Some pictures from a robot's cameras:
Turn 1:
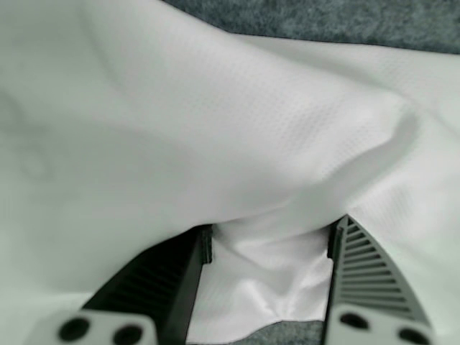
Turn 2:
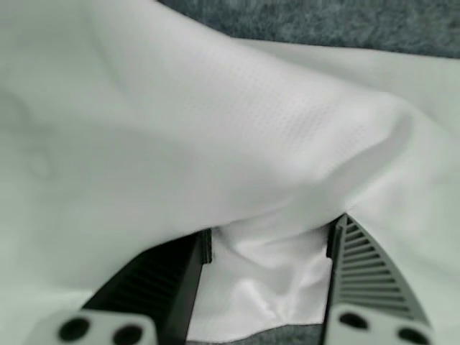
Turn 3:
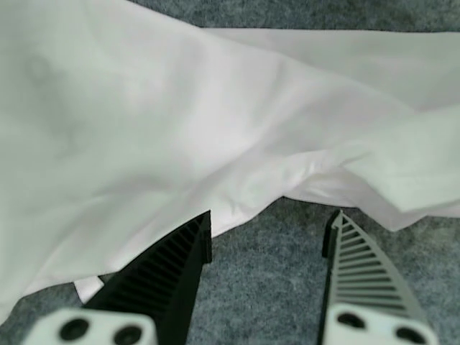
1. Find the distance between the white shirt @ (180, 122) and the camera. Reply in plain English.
Depth: 166 millimetres.
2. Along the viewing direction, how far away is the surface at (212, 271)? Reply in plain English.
It's roughly 148 millimetres from the lens.
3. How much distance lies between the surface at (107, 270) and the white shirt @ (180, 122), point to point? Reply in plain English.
It's about 79 millimetres.
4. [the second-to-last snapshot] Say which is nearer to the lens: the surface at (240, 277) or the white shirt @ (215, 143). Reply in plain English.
The white shirt @ (215, 143) is closest.
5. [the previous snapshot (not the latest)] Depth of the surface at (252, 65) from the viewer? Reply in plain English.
Its depth is about 127 millimetres.
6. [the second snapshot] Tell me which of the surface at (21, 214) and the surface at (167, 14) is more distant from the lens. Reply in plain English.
The surface at (21, 214) is the more distant one.
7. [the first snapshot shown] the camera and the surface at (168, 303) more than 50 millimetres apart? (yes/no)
Yes
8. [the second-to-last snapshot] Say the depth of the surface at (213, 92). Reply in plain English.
Looks like 131 millimetres.
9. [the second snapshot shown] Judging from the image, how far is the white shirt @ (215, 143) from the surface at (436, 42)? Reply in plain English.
About 93 millimetres.
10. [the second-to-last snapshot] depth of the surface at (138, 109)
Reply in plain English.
The depth is 132 millimetres.
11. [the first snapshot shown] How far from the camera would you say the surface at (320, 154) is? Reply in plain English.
Around 133 millimetres.
